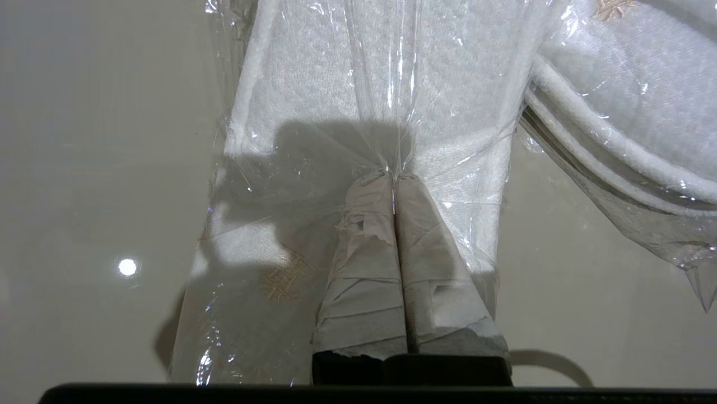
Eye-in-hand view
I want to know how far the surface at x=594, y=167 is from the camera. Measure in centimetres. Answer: ~29.8 cm
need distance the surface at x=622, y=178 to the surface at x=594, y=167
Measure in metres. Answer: ~0.023 m
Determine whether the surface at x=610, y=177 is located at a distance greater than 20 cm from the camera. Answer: yes
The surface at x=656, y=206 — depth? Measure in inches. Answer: ~11.8 in
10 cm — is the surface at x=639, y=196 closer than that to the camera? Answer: no
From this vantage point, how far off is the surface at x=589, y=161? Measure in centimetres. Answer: ~29.5 cm
